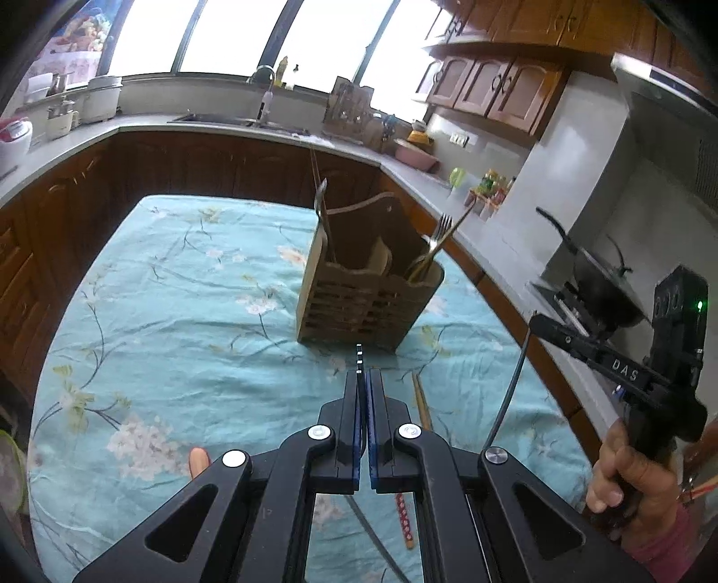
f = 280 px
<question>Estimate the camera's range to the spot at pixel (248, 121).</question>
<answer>1275 millimeters</answer>
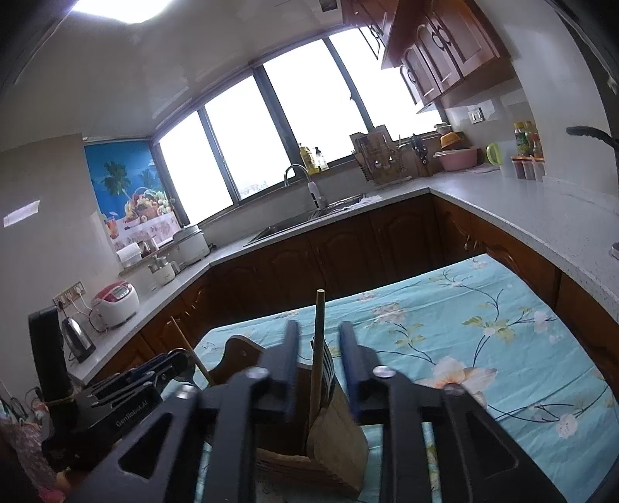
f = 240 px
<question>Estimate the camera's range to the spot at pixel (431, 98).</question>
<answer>920 millimeters</answer>
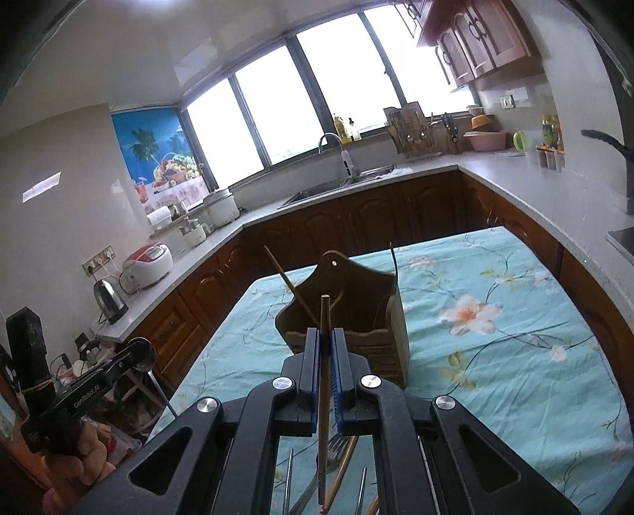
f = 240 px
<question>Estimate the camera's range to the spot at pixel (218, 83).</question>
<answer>1496 millimeters</answer>
